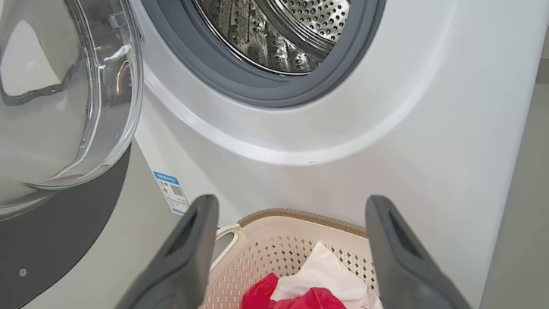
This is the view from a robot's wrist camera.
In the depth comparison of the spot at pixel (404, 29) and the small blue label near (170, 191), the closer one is the spot at pixel (404, 29).
